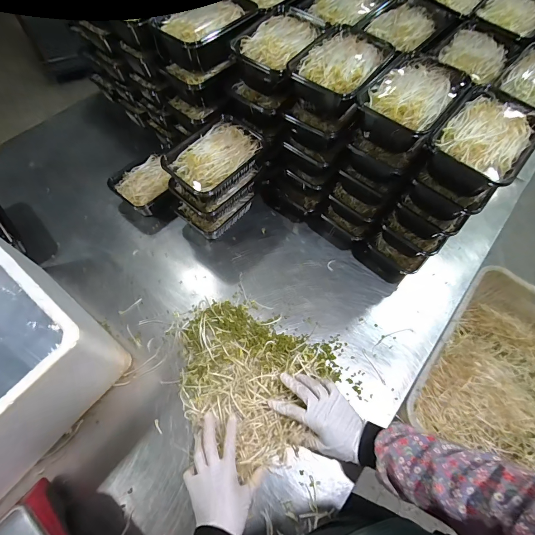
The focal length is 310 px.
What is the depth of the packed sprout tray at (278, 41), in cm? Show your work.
Edges: (299, 11), (245, 82)
Real size ≈ 16.2 cm
Size in pixels = √((299 - 245)² + (82 - 11)²) = 89 px
Depth = focal length × real size / size in pixels = 310 × 16.2 / 89 = 56.4 cm
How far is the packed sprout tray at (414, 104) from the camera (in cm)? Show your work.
Edges: (441, 63), (370, 143)
Real size ≈ 17.5 cm
Size in pixels = √((441 - 370)² + (143 - 63)²) = 107 px
Depth = focal length × real size / size in pixels = 310 × 17.5 / 107 = 50.7 cm
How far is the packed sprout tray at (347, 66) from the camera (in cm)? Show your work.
Edges: (364, 33), (305, 101)
Real size ≈ 15.4 cm
Size in pixels = √((364 - 305)² + (101 - 33)²) = 90 px
Depth = focal length × real size / size in pixels = 310 × 15.4 / 90 = 53.0 cm
